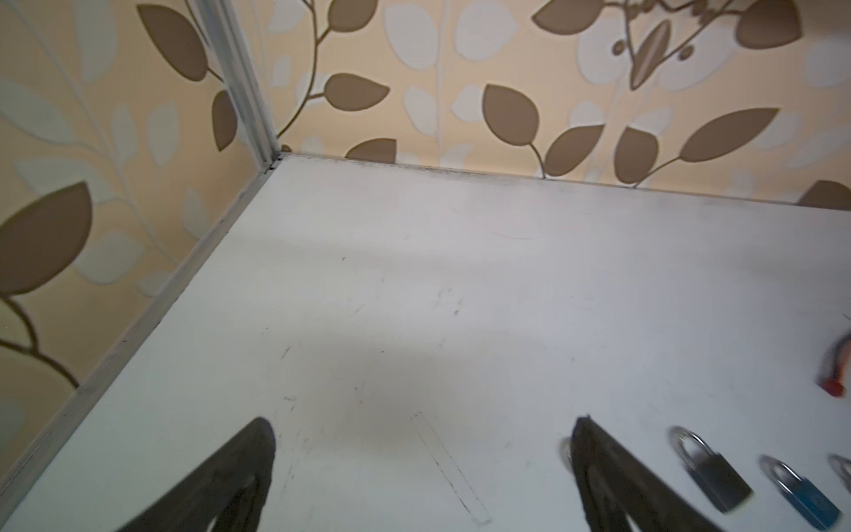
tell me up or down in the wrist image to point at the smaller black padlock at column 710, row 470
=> Down, in the camera frame.
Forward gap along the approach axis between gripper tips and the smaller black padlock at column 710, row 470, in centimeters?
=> 8.1 centimeters more.
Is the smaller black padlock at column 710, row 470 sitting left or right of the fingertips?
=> Right.
